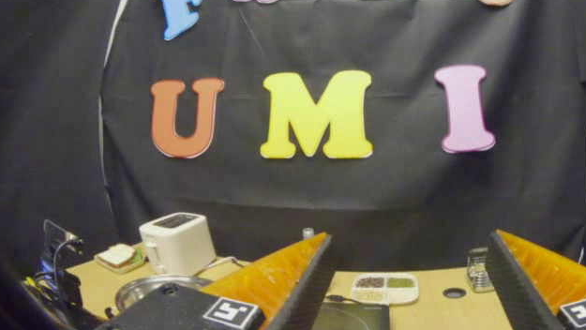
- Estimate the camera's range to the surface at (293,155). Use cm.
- approx. 101.0 centimeters
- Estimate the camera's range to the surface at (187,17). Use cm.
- approx. 114.6 centimeters
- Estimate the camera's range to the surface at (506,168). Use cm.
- approx. 77.6 centimeters
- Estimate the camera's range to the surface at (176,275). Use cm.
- approx. 73.4 centimeters
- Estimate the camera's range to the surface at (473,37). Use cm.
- approx. 78.6 centimeters
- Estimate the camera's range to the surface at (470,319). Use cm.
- approx. 46.9 centimeters
